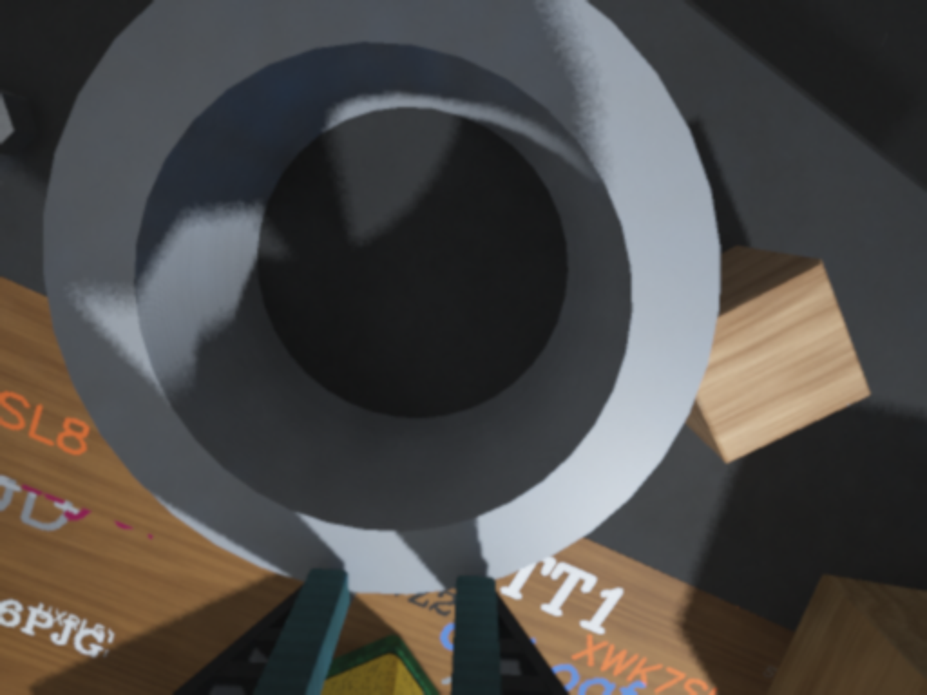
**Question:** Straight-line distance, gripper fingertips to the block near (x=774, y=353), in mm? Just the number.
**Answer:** 83

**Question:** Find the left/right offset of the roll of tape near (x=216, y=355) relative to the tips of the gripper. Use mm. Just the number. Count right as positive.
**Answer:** -38

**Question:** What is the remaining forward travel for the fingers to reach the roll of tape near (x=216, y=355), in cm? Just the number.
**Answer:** 1.8

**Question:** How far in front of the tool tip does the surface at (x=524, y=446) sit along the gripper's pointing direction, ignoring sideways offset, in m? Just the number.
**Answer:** 0.016

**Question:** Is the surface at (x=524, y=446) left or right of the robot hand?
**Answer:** right

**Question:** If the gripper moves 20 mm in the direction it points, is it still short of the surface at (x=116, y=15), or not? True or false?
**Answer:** True.

